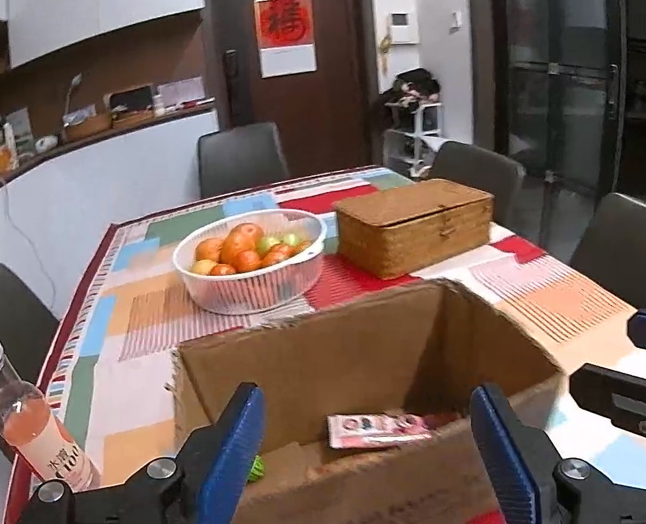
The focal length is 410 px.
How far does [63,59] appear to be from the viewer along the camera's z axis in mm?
1656

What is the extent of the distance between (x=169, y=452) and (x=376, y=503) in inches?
10.56

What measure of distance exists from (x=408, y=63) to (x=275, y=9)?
0.880m

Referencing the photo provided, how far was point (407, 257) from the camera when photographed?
2.050ft

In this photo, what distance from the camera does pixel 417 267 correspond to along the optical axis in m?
0.640

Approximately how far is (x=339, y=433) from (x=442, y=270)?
0.374m

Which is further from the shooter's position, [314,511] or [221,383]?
[221,383]

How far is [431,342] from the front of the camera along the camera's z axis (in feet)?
1.155

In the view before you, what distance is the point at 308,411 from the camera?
0.344 meters

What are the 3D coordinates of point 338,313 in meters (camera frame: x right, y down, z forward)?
(0.012, 0.039, 0.311)

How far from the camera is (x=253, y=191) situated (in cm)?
118.4

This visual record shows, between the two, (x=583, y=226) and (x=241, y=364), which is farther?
(x=583, y=226)

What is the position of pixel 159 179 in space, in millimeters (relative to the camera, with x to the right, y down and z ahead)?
(-808, -407, 1860)

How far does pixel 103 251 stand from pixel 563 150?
1749 mm

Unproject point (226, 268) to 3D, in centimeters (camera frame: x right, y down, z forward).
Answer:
(-14.1, 0.8, 58.0)

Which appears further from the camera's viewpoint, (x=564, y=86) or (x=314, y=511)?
(x=564, y=86)

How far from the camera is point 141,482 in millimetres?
69

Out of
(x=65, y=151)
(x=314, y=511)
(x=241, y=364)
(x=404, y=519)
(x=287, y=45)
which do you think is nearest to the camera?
(x=314, y=511)

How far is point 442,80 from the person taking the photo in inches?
81.69

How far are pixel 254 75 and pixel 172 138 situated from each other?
72.5 cm

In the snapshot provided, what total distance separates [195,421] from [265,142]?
5.267 ft

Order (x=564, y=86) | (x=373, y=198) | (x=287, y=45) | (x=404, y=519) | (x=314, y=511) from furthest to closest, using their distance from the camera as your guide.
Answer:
(x=287, y=45) > (x=564, y=86) > (x=373, y=198) > (x=404, y=519) > (x=314, y=511)

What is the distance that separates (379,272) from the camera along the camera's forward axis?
634 millimetres
